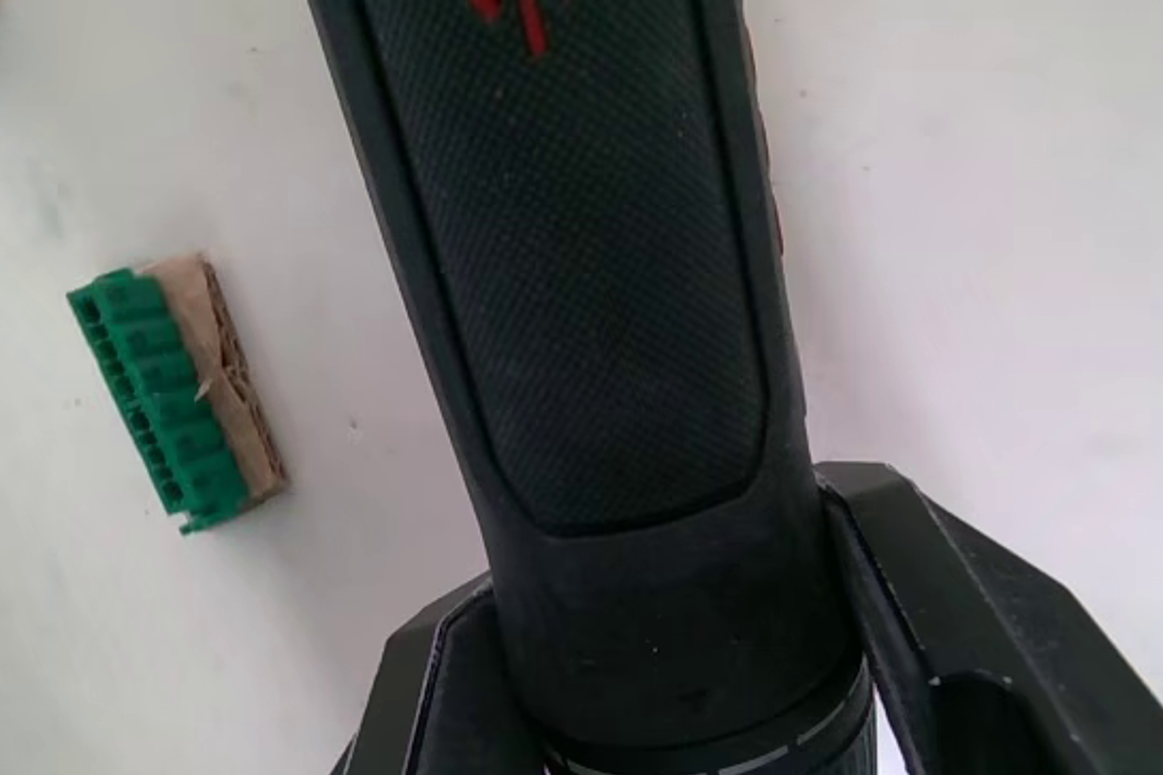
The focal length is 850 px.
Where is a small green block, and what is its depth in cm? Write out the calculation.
Pixel: (146, 364)
Edge pixels: (107, 276), (215, 523)
Apparent size = √((215 - 107)² + (523 - 276)²) = 270 px
Actual size ≈ 4.4 cm
Distance = focal length · actual size / apparent size = 850 · 4.4 / 270 = 13.9 cm
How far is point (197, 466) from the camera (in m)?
0.147
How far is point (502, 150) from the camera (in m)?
0.061
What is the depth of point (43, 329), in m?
0.149
